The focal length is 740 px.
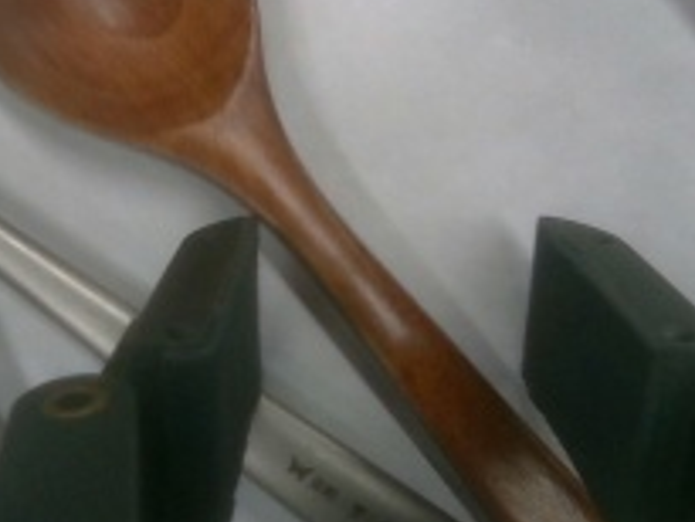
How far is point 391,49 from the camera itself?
11.6 cm

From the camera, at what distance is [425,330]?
11.0 cm

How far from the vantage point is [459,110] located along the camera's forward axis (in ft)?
0.379

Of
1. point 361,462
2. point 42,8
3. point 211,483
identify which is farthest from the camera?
point 361,462

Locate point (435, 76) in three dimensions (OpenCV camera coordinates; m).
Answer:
(0.014, -0.029, 0.116)

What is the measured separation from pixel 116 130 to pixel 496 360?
6.7cm

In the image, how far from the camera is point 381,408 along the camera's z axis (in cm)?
11.3

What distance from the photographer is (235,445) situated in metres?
0.077

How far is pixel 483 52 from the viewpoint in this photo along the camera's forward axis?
0.380ft

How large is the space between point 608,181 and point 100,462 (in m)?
0.088

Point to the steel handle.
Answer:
(357, 496)

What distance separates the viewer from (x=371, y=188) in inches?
4.52

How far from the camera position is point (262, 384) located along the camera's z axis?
0.370 feet

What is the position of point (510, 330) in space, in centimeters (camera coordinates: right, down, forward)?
(2.5, 1.1, 11.4)

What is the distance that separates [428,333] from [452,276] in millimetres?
10

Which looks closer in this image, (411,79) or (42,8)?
(42,8)

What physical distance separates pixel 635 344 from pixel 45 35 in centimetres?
8.1

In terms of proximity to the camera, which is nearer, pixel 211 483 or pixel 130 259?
pixel 211 483
